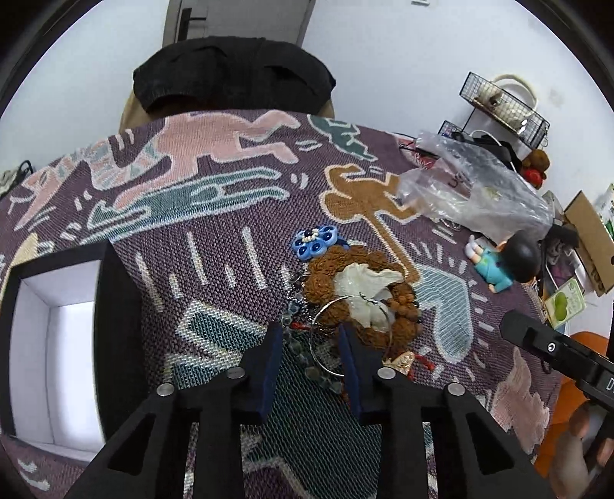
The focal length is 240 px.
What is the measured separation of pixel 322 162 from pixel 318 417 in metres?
0.292

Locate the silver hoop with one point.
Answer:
(311, 346)

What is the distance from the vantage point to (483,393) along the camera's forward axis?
148 mm

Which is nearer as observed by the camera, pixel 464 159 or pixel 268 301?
pixel 268 301

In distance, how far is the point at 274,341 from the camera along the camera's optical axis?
0.101 m

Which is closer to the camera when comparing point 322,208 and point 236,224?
point 236,224

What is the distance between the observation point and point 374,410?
0.063 meters

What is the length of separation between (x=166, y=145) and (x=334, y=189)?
22.9 cm

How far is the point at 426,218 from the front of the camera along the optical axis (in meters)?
0.286

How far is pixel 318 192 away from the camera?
252 millimetres

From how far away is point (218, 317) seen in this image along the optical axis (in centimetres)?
14.8

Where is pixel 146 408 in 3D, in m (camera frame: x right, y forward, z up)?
(-0.053, 0.052, -0.046)

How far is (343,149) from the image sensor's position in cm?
34.1

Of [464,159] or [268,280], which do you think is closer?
[268,280]

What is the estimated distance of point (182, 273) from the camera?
15.9 centimetres

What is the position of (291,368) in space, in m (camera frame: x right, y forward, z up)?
(-0.011, 0.141, -0.065)

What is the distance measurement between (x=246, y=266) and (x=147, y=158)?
8.62 inches

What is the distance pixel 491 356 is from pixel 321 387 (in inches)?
7.23
